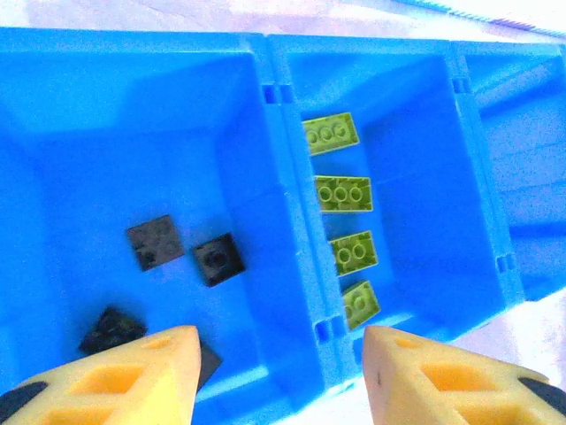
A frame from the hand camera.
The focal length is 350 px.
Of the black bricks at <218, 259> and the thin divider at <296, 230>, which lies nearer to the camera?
The thin divider.
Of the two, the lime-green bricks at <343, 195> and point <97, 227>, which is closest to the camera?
Point <97, 227>.
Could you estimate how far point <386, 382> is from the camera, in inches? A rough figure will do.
~3 inches.
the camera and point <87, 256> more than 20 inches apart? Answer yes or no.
No.
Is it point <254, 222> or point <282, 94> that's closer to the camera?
Point <282, 94>.
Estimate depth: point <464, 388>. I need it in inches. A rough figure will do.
~3 inches.
